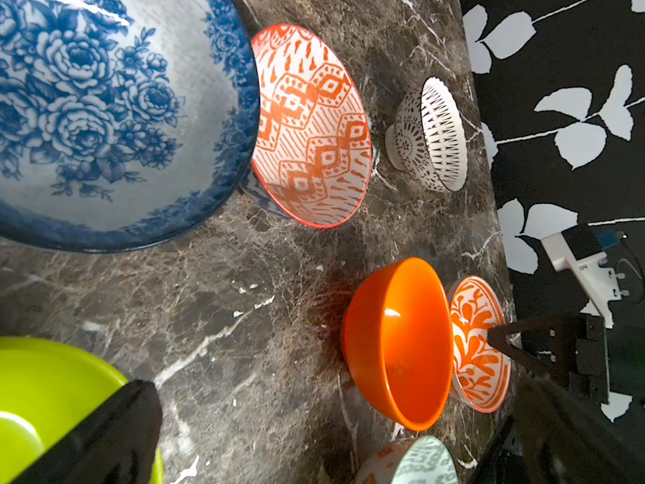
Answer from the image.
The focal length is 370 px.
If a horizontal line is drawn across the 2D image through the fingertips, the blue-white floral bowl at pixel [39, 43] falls above it.
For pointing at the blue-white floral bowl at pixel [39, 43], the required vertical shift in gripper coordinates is up.
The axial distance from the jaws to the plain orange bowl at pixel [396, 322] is 17.7 cm.
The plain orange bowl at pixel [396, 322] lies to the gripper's right.
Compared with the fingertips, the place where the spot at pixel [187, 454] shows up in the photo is lower.
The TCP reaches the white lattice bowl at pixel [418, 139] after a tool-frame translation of 7.5 cm to the right, 3.0 cm down and 26.0 cm forward.
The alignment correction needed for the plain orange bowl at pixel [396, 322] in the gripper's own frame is 5.2 cm to the right and 15.7 cm down.
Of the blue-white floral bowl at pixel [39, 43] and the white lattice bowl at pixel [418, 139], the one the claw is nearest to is the blue-white floral bowl.
